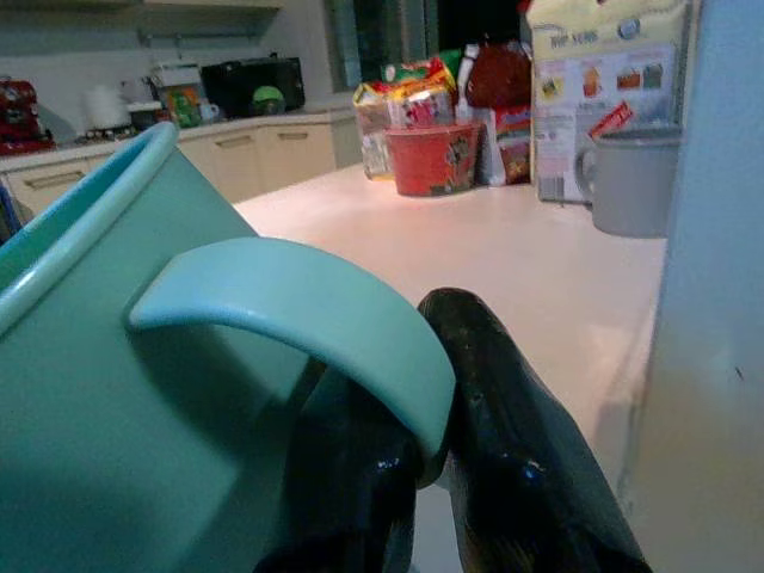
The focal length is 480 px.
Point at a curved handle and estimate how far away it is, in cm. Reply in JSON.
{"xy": [293, 293], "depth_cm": 6.1}
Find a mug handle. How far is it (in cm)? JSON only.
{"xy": [585, 152], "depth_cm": 48.1}
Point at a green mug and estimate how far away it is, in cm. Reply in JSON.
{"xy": [165, 331], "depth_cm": 6.8}
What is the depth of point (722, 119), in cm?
12.4
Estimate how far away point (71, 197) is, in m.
0.12
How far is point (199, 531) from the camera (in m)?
0.08
